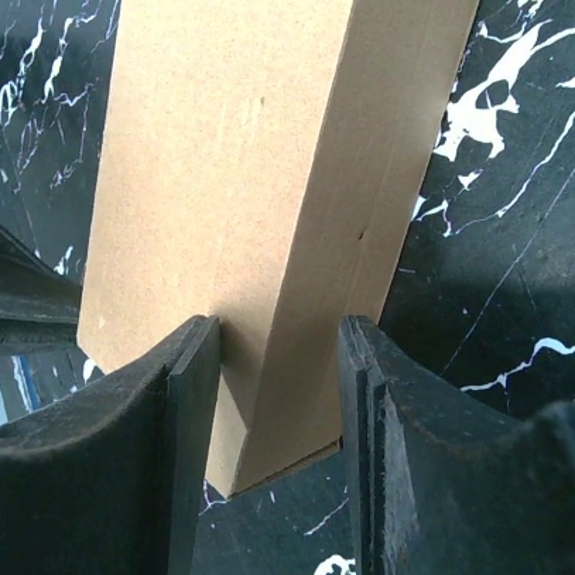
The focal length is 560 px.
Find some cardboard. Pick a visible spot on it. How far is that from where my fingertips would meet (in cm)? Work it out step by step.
Where the fingertips would meet: pixel (278, 325), depth ≈ 14.9 cm
Cardboard: pixel (290, 48), depth ≈ 12.3 cm
Ahead = object depth - fingertip depth = 12.3 - 14.9 = -2.6 cm
Right of the fingertips ≈ 0.4 cm
Down from the fingertips ≈ -6.4 cm
Distance = √(ahead² + right² + down²) = √((-2.6)² + 0.4² + (-6.4)²) = 6.9 cm
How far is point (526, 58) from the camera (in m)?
0.139
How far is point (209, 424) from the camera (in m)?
0.133
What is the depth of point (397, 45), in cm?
12.9
